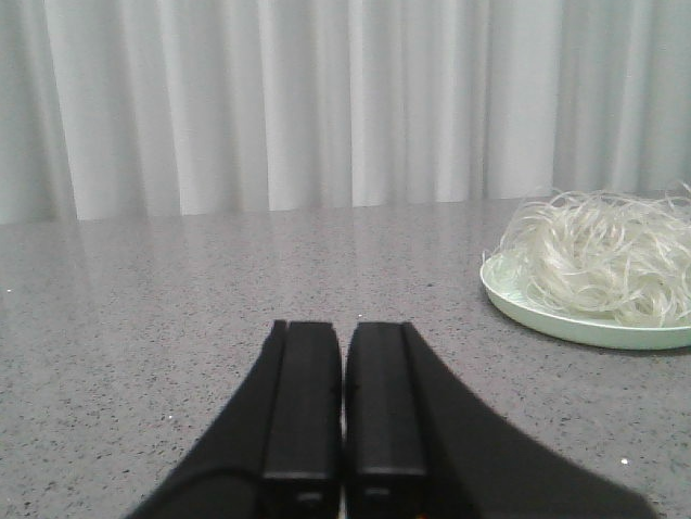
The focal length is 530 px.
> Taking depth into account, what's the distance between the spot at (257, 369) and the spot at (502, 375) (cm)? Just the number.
26.5
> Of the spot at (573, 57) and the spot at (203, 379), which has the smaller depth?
spot at (203, 379)
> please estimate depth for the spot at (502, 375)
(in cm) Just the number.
33.2
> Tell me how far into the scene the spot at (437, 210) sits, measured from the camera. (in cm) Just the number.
75.8
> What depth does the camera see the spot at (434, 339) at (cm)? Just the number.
37.9
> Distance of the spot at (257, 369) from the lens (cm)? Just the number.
9.7
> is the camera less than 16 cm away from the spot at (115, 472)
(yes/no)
no
